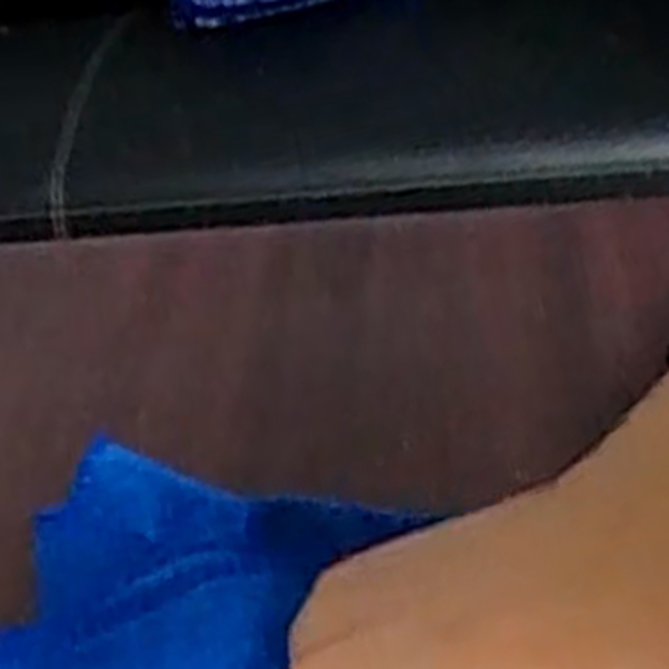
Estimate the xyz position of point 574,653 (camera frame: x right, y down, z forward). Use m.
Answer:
(0.041, 0.055, 0.233)

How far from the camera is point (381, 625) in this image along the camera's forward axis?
0.795ft

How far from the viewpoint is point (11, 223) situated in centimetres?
144.6

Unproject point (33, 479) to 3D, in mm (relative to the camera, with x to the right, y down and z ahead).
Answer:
(-108, 52, 491)

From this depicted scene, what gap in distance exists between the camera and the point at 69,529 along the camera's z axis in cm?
41.6

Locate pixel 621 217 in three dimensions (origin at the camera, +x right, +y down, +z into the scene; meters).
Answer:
(0.117, -0.047, 0.553)

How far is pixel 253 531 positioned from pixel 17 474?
14.8cm

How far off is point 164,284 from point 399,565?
0.329m

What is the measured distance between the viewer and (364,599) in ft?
0.817

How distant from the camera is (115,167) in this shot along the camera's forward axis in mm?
1440

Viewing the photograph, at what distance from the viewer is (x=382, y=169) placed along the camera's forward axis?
139.4cm

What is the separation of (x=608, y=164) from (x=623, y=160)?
0.101 ft

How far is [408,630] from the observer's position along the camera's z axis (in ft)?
0.792

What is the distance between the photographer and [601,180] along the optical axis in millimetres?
1374

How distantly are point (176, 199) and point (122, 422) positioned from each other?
95.7cm

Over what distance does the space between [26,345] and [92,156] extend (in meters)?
0.921

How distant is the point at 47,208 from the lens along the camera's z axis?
1452 mm

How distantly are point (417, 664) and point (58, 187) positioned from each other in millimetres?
1290
